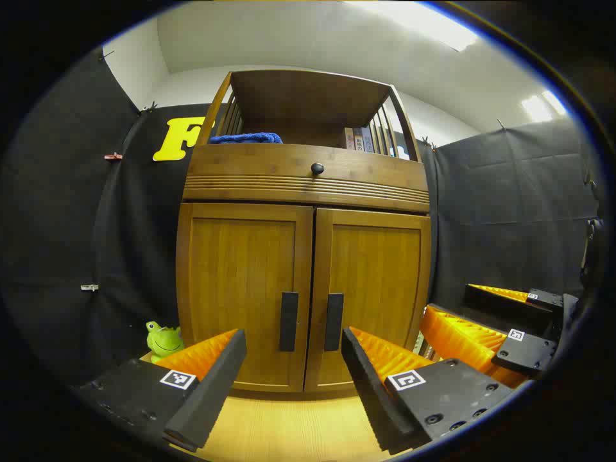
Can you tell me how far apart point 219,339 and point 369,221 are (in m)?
0.396

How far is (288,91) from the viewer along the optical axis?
0.648 m

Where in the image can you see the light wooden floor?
(283,430)

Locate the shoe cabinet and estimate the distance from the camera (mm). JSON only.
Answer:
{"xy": [305, 186], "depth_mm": 431}

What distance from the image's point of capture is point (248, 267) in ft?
1.318

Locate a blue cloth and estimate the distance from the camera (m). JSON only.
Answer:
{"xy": [244, 137], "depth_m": 0.476}

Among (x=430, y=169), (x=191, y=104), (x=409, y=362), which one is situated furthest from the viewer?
(x=430, y=169)

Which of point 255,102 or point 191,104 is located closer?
point 255,102

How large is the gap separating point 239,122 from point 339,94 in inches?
18.39

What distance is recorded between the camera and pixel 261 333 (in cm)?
39.1

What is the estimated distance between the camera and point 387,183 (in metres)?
0.452

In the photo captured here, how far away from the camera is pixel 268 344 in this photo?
39.0 cm

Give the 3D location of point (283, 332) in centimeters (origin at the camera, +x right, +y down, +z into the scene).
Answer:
(-4.6, 23.0, 36.3)

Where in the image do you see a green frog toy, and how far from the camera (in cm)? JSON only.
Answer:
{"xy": [163, 339], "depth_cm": 40.7}

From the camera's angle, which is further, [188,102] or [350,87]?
[188,102]

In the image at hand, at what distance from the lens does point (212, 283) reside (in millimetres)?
387

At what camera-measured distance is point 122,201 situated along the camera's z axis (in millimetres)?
695

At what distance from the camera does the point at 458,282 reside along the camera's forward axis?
0.989 metres

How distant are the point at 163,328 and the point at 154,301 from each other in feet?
1.290

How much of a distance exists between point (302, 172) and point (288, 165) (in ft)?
0.124

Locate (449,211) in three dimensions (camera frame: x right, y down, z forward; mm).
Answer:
(945, -151, 1130)
